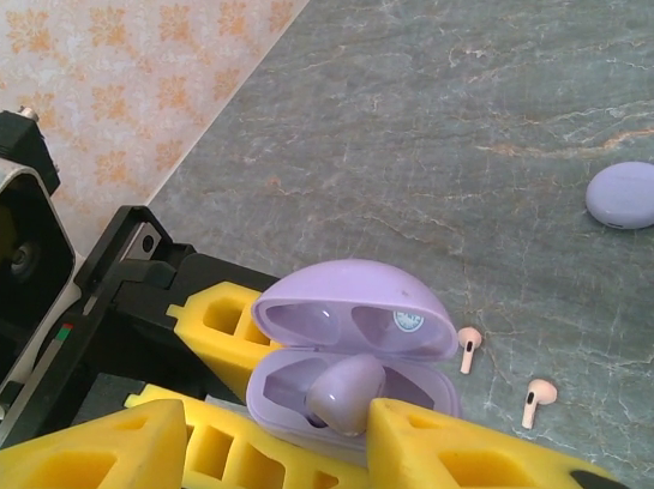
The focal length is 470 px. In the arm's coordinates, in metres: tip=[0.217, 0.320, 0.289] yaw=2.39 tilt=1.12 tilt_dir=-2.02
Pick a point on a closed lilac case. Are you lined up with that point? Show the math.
Closed lilac case: at (622, 193)
Going straight down, the gripper lands at: (316, 434)
Offset right in the picture ≈ 0.124 m
Offset up in the picture ≈ 0.180 m
Picture right, in the arm's axes = (cos(yaw), sin(yaw)) = (cos(2.39), sin(2.39)) = (-0.731, 0.683)
Picture up, in the arm's axes = (-sin(yaw), cos(yaw)) = (-0.683, -0.731)
Move = offset right · picture right + offset up · picture up = 0.124 · (-0.731, 0.683) + 0.180 · (-0.683, -0.731) = (-0.214, -0.047) m
Target = tip + move = (0.217, 0.320) + (-0.214, -0.047) = (0.003, 0.273) m
Distance to move = √((-0.214)² + (-0.047)²) = 0.219 m
Lined up (within 0.02 m)? 0.219 ≥ 0.02, so no
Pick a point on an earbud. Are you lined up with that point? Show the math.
Earbud: at (345, 391)
Going straight down, the gripper lands at: (316, 434)
Offset right in the picture ≈ 0.011 m
Offset up in the picture ≈ 0.006 m
Picture right, in the arm's axes = (cos(yaw), sin(yaw)) = (cos(2.39), sin(2.39)) = (-0.731, 0.683)
Picture up, in the arm's axes = (-sin(yaw), cos(yaw)) = (-0.683, -0.731)
Move = offset right · picture right + offset up · picture up = 0.011 · (-0.731, 0.683) + 0.006 · (-0.683, -0.731) = (-0.012, 0.003) m
Target = tip + move = (0.217, 0.320) + (-0.012, 0.003) = (0.205, 0.323) m
Distance to move = √((-0.012)² + 0.003²) = 0.012 m
Lined up (within 0.02 m)? 0.012 < 0.02, so yes
